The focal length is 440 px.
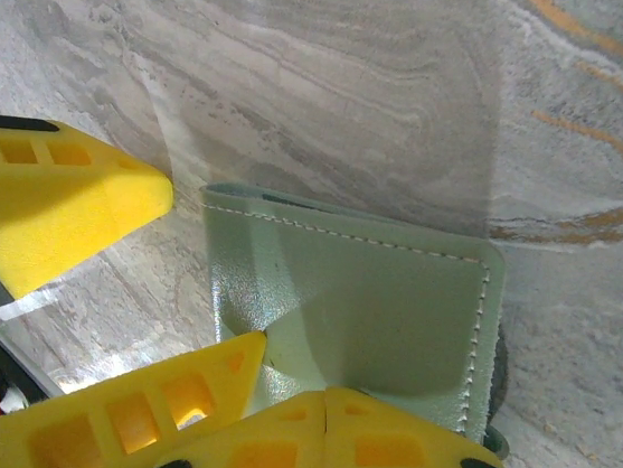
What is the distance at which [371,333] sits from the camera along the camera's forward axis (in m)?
0.091

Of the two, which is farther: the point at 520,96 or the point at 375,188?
the point at 375,188

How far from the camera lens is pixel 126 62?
13.9 cm

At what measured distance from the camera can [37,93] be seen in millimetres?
184

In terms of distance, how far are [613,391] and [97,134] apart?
172 mm

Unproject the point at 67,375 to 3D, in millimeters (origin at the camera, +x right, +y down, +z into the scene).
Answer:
(-153, 89, 273)

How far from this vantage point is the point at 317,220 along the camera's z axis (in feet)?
0.310

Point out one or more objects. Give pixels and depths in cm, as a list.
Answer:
- marble table (331, 89): 9.6 cm
- card holder (352, 300): 9.2 cm

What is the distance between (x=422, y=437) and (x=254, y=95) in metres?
0.085

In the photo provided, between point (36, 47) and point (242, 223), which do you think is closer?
point (242, 223)

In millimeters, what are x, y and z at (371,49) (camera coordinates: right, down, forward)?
(12, -37, 87)

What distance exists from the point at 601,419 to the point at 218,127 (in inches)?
4.37

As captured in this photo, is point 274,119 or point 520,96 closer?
point 520,96

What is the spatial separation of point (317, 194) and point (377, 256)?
0.027 metres

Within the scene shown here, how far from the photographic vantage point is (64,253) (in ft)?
0.451

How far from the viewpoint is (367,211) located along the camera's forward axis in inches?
3.90

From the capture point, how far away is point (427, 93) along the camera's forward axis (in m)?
0.083

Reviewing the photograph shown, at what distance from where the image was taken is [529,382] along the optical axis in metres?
0.086
